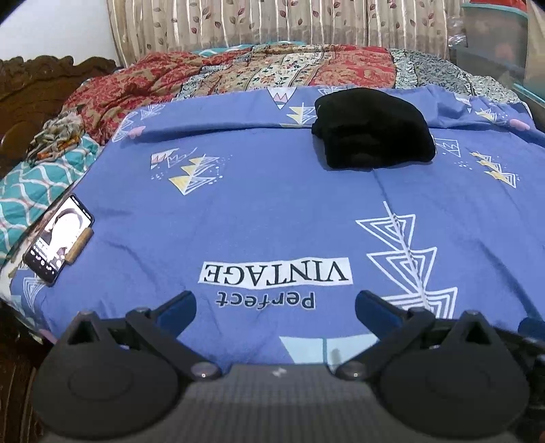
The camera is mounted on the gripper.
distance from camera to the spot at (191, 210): 36 centimetres
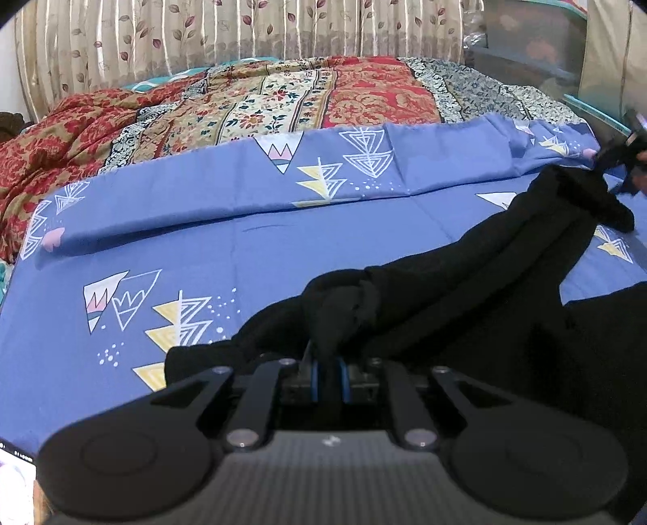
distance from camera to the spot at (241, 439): 6 centimetres
